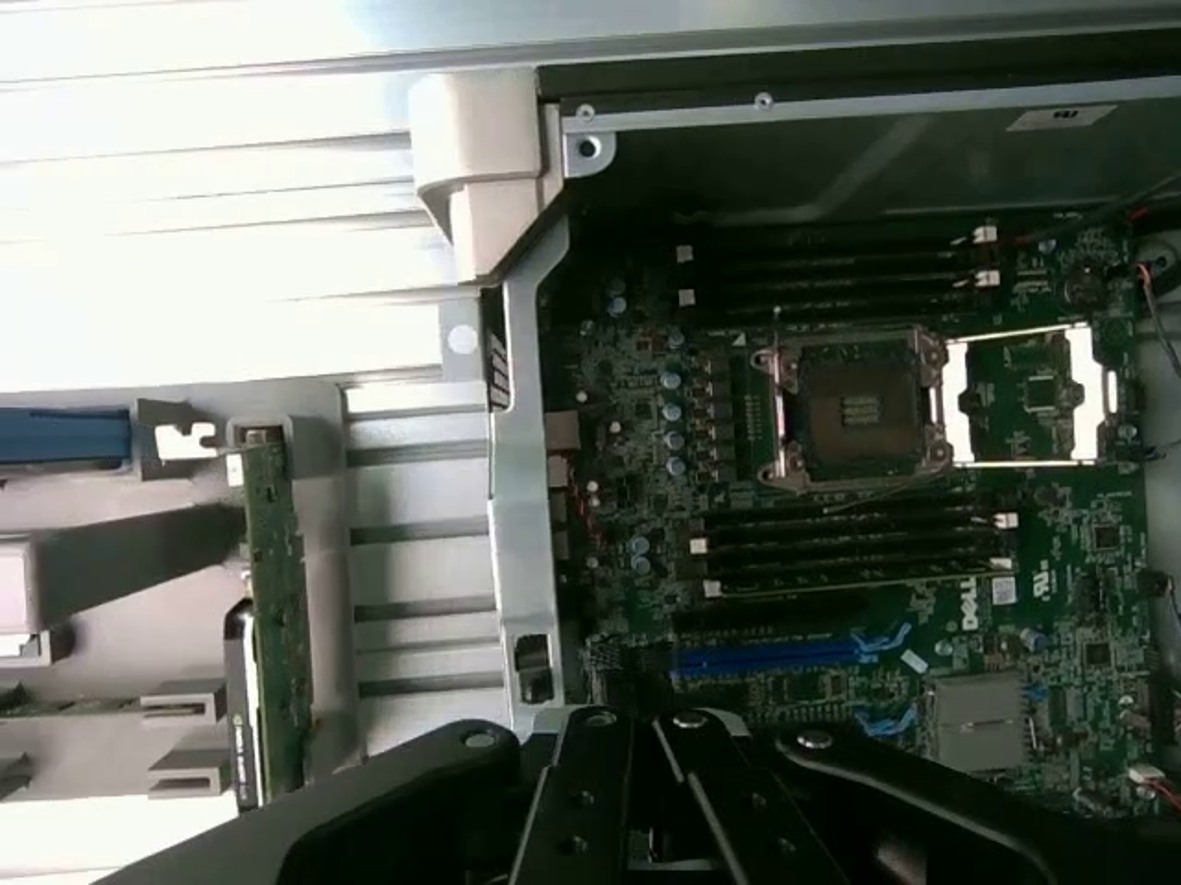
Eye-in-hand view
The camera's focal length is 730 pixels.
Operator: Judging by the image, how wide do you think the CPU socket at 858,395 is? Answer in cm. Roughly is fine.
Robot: Approx. 8 cm
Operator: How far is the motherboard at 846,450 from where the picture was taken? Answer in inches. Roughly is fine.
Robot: Approx. 14 in
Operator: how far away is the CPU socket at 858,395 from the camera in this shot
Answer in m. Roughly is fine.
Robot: Approx. 0.35 m
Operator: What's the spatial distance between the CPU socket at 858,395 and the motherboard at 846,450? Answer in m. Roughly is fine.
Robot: Approx. 0.03 m
